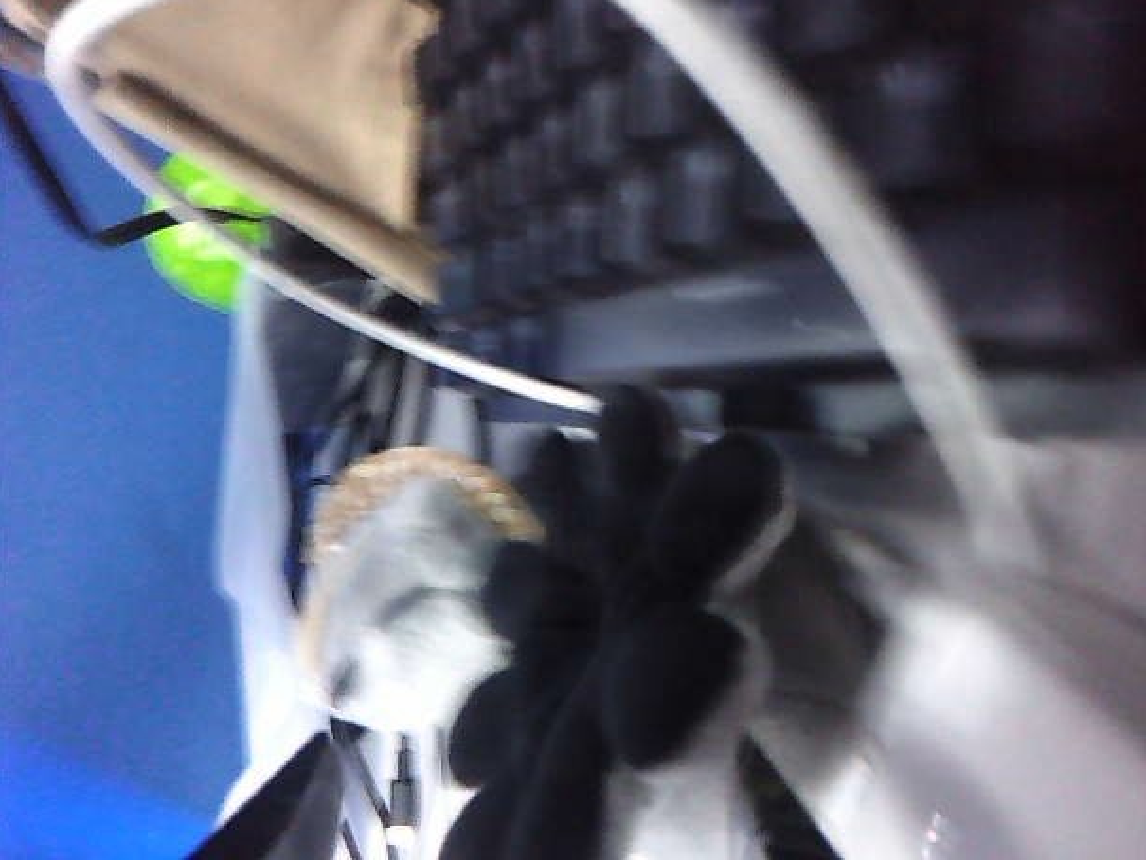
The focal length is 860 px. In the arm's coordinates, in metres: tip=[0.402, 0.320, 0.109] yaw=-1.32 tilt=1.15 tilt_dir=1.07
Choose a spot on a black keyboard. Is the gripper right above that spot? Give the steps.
Black keyboard: pixel (1016, 93)
Going straight down, the gripper lands at: (615, 727)
Gap right in the picture ~ 0.042 m
Gap up in the picture ~ 0.066 m
Picture right, in the arm's axes = (cos(yaw), sin(yaw)) = (cos(-1.32), sin(-1.32)) = (0.248, -0.969)
Picture up, in the arm's axes = (-sin(yaw), cos(yaw)) = (0.969, 0.248)
Move = gap right * picture right + gap up * picture up = 0.042 * (0.248, -0.969) + 0.066 * (0.969, 0.248) = (0.074, -0.024) m
Goal = tip + move = (0.402, 0.320) + (0.074, -0.024) = (0.476, 0.296) m
Distance to move = sqrt(0.074**2 + (-0.024)**2) = 0.078 m
Lined up (within 0.02 m)? 0.078 >= 0.02, so no
